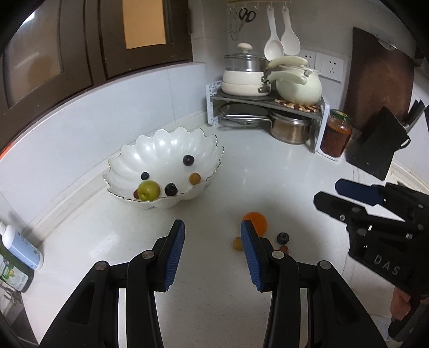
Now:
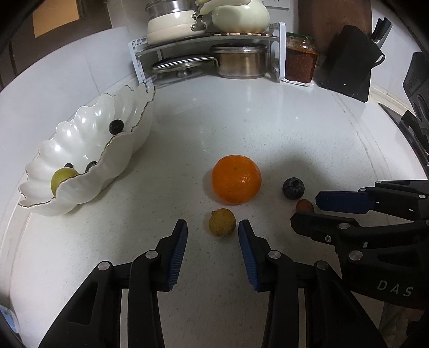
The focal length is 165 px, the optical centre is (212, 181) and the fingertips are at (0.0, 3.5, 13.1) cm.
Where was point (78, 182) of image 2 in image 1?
[167, 200]
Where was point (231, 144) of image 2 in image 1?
[265, 189]
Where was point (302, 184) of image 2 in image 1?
[288, 237]
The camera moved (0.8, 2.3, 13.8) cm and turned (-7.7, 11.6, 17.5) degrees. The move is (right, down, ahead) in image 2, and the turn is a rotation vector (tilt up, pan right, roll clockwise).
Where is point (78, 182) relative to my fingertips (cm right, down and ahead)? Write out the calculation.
Match in image 1: (167, 200)
Lens distortion: too large to triangulate
Estimated depth ~ 11.5 cm
Right of the camera ~ -12.3 cm
Down from the camera ~ 0.1 cm
Offset = (right, down, depth) - fingertips = (-12.3, 0.1, 11.5) - (0.0, 3.5, 13.1) = (-12.3, -3.4, -1.6) cm
Between the fingers? no
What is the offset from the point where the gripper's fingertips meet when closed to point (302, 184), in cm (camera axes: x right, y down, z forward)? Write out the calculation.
Match in image 1: (288, 237)
Lens distortion: too large to triangulate
Estimated depth ~ 14.3 cm
Right of the camera ~ 8.7 cm
Down from the camera ~ 0.3 cm
Offset = (right, down, depth) - fingertips = (8.7, 0.3, 14.3) - (0.0, 3.5, 13.1) = (8.7, -3.2, 1.2) cm
Between the fingers? no
